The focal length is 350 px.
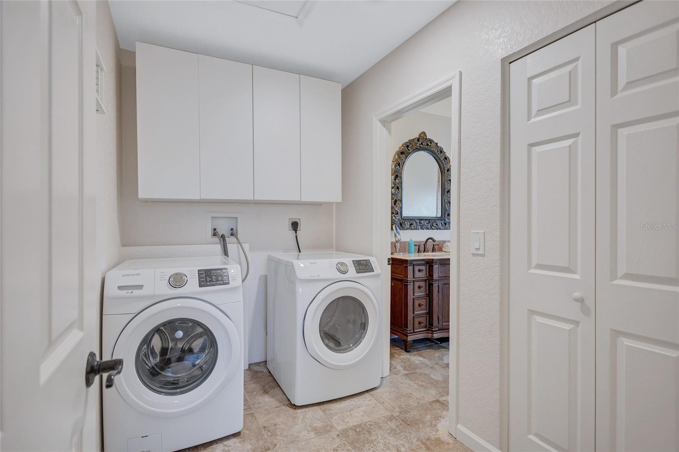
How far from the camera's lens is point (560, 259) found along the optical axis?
1416 mm

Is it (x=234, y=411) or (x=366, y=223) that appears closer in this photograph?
(x=234, y=411)

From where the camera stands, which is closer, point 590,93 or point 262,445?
point 590,93

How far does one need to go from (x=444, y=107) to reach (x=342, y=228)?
5.98 ft

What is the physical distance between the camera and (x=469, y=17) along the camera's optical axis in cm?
175

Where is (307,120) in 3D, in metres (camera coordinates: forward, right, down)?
(2.59, -0.24, -0.79)

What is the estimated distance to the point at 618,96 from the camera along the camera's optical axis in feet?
4.03

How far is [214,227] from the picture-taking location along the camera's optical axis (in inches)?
105

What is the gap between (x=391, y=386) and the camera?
2406 millimetres

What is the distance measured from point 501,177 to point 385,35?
120 cm

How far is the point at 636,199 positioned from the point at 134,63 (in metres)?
2.90

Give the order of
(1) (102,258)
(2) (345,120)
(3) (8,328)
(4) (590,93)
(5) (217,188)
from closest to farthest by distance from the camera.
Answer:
1. (3) (8,328)
2. (4) (590,93)
3. (1) (102,258)
4. (5) (217,188)
5. (2) (345,120)

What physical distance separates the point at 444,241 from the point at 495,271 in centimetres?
229

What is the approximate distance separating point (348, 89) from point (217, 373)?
2342mm

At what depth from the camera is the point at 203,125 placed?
2.24 meters

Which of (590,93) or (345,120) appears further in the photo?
(345,120)

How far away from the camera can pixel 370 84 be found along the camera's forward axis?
263 cm

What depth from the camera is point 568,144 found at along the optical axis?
1386 millimetres

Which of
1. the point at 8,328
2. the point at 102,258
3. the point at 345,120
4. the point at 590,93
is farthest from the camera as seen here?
the point at 345,120

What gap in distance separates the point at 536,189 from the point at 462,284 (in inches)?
23.2

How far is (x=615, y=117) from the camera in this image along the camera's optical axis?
4.07 ft

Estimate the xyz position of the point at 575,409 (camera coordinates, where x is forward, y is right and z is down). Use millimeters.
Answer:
(1364, 927, 720)

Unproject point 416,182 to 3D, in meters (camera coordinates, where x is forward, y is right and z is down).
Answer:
(3.72, 0.83, -0.47)
